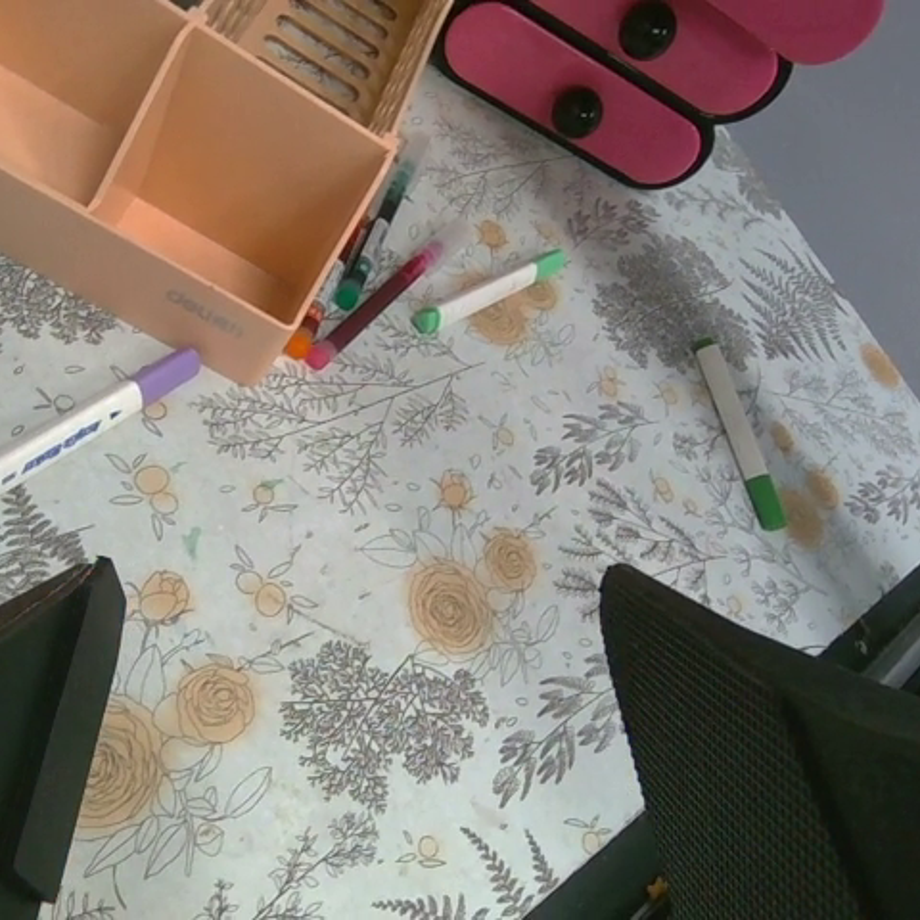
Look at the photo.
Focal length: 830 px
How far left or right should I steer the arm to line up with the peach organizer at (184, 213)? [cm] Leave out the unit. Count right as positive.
-7.6
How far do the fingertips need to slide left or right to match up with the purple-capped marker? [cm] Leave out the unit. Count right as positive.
-10.5
